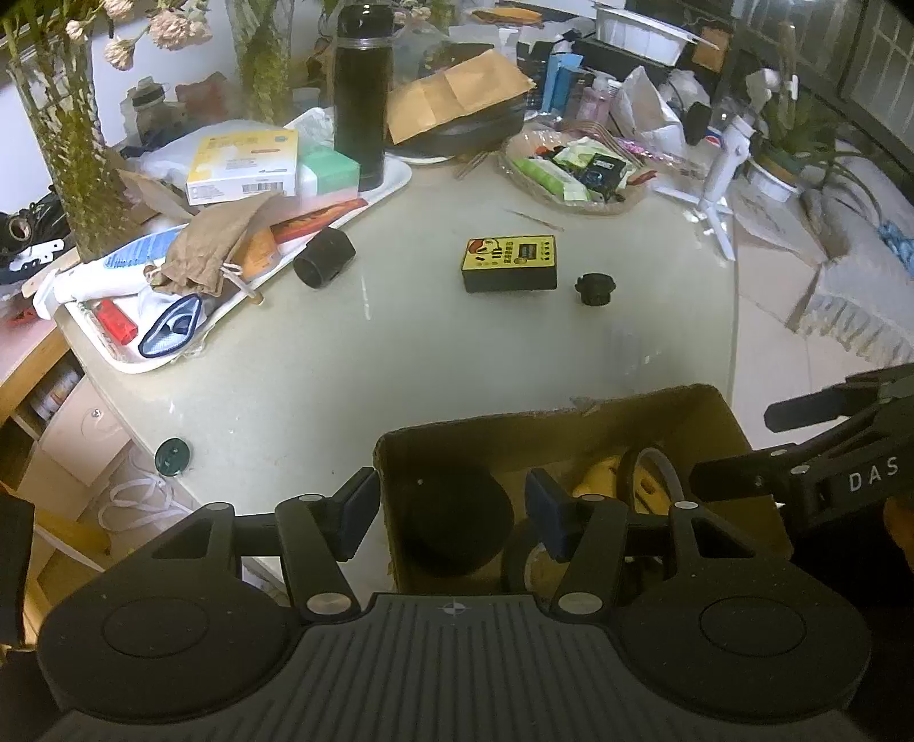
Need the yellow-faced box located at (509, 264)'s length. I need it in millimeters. 87 millimeters
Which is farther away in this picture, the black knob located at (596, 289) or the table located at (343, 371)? the black knob
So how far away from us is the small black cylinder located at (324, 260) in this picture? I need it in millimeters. 359 millimeters
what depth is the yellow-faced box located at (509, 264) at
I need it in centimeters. 37.0 centimeters
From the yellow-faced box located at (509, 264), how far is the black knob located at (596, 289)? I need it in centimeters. 8.9 centimeters
